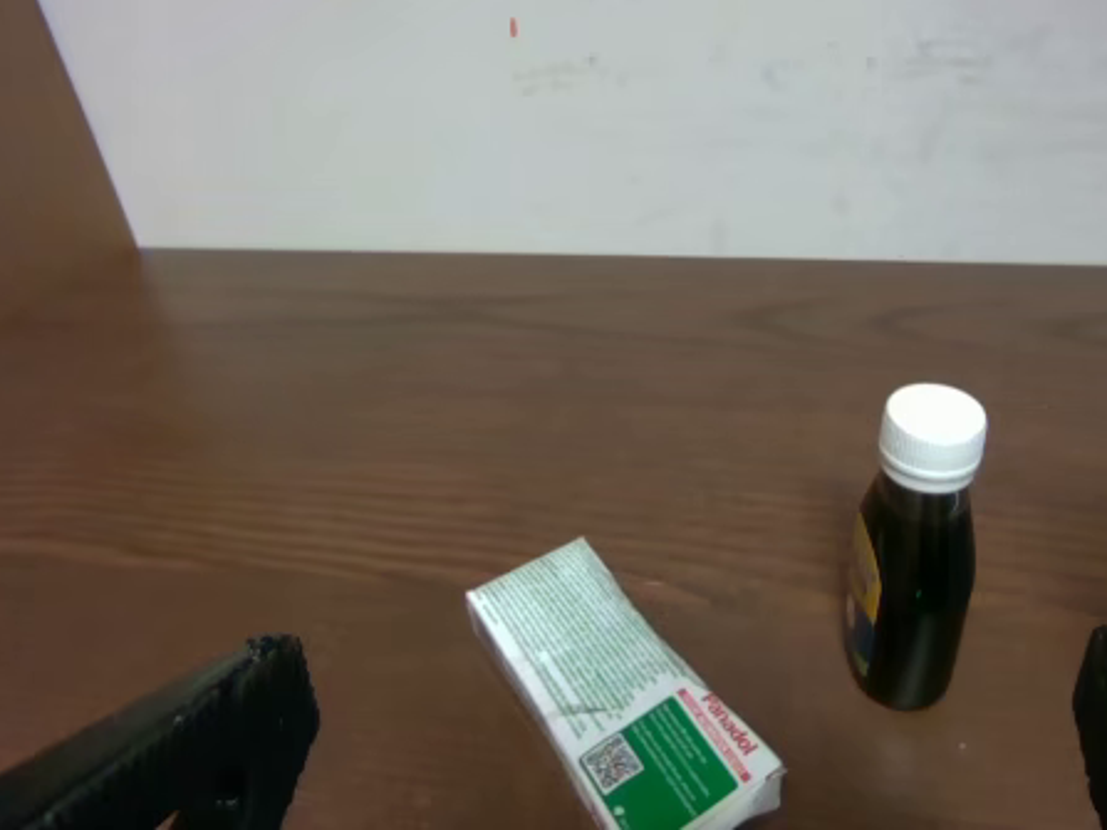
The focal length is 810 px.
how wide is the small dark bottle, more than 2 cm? yes
